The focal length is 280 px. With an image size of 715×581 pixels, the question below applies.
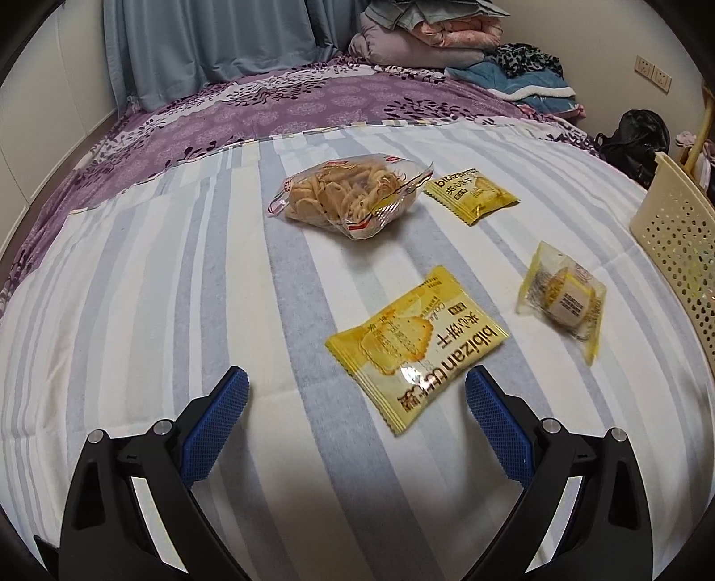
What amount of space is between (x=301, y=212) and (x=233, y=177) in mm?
143

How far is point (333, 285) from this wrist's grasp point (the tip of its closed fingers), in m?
0.049

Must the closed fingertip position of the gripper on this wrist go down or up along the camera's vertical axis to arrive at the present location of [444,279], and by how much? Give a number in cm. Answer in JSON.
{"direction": "up", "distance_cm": 4.2}

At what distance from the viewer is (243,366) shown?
0.129 metres

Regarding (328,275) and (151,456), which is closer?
(151,456)

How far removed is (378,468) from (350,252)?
124mm

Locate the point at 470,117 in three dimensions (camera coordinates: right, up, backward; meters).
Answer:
(0.303, 0.458, -0.564)

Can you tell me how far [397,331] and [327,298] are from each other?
0.154 ft

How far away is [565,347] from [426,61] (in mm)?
1276

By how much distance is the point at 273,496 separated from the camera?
0.303 ft

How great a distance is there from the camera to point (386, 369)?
115 millimetres

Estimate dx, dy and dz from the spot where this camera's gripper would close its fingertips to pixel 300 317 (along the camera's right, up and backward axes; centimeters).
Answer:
(-2.9, 2.2, -1.5)

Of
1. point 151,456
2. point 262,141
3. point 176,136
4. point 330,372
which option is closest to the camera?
point 151,456

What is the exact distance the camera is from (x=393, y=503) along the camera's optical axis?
9.1 centimetres

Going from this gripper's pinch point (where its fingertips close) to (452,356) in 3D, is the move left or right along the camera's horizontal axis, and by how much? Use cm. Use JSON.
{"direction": "right", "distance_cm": 4.3}

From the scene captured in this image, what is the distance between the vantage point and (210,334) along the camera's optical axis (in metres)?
0.140

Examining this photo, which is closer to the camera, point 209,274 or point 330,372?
point 330,372

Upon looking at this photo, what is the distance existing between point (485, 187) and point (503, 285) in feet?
0.313

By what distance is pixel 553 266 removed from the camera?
132 millimetres

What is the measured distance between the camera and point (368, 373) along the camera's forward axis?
0.390 ft

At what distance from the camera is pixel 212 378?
0.125m

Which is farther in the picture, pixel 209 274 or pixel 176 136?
pixel 176 136

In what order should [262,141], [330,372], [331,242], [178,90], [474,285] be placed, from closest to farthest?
[330,372]
[474,285]
[331,242]
[262,141]
[178,90]

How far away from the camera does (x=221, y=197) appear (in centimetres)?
23.3

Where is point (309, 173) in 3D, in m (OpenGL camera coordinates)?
(-0.031, 0.082, -0.175)

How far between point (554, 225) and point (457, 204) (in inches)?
3.78

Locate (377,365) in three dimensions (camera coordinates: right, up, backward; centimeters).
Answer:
(1.0, -3.2, -11.8)
